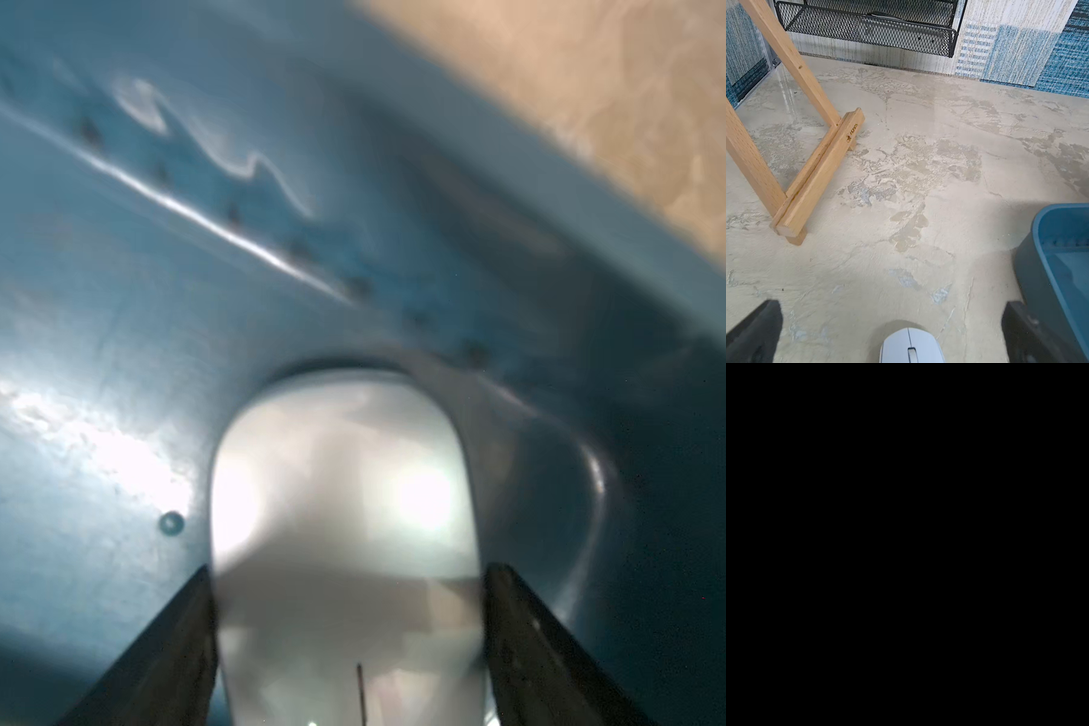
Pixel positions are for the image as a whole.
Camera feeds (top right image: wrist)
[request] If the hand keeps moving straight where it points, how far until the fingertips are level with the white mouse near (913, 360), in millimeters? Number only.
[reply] 42
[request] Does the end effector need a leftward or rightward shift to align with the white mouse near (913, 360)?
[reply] right
